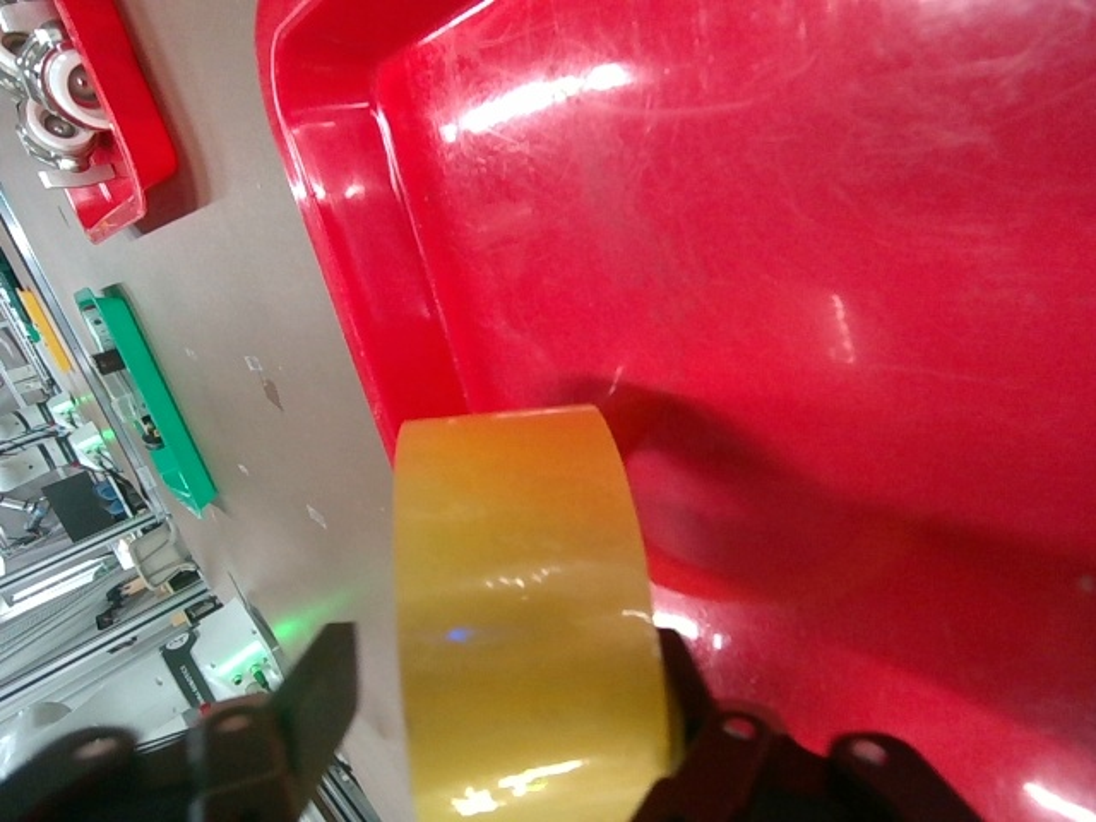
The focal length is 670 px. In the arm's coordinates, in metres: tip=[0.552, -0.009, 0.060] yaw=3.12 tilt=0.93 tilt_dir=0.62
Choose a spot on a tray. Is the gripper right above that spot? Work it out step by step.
Tray: pixel (858, 259)
Spot straight below the gripper: (666, 528)
Error right in the picture ≈ 0.034 m
Error up in the picture ≈ 0.095 m
Picture right, in the arm's axes = (cos(yaw), sin(yaw)) = (cos(3.12), sin(3.12)) = (-1.000, 0.022)
Picture up, in the arm's axes = (-sin(yaw), cos(yaw)) = (-0.022, -1.000)
Move = error right × picture right + error up × picture up = 0.034 × (-1.000, 0.022) + 0.095 × (-0.022, -1.000) = (-0.036, -0.094) m
Target = tip + move = (0.552, -0.009) + (-0.036, -0.094) = (0.516, -0.103) m
Length of the move = √((-0.036)² + (-0.094)²) = 0.101 m
Lined up (within 0.02 m)? 0.101 ≥ 0.02, so no
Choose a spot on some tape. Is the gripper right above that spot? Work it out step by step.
Tape: pixel (516, 598)
Spot straight below the gripper: (666, 528)
Error right in the picture ≈ 0.016 m (measured in the arm's xy plane; from this camera angle, the point appears left of the landing spot)
Error up in the picture ≈ 0.043 m (measured in the arm's xy plane; from this camera angle, the point appears below the landing spot)
Picture right, in the arm's axes = (cos(yaw), sin(yaw)) = (cos(3.12), sin(3.12)) = (-1.000, 0.022)
Picture up, in the arm's axes = (-sin(yaw), cos(yaw)) = (-0.022, -1.000)
Move = error right × picture right + error up × picture up = 0.016 × (-1.000, 0.022) + 0.043 × (-0.022, -1.000) = (-0.017, -0.043) m
Target = tip + move = (0.552, -0.009) + (-0.017, -0.043) = (0.535, -0.052) m
Length of the move = √((-0.017)² + (-0.043)²) = 0.046 m
Lined up (within 0.02 m)? 0.046 ≥ 0.02, so no
